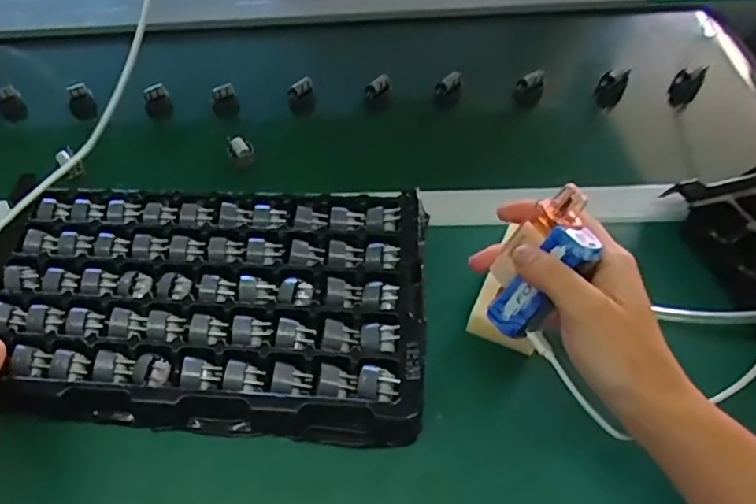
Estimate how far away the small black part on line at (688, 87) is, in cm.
60.8
